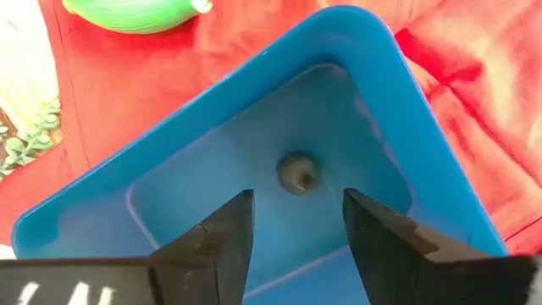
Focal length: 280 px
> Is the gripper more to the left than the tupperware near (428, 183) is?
yes
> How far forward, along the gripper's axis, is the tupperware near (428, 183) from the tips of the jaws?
25 mm
